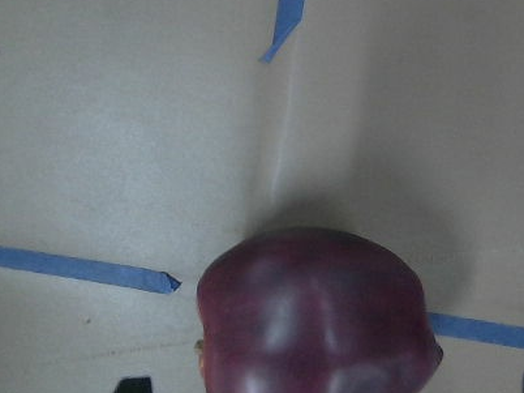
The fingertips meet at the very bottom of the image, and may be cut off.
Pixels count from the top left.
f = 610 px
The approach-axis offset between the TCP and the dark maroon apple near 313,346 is 32 mm.
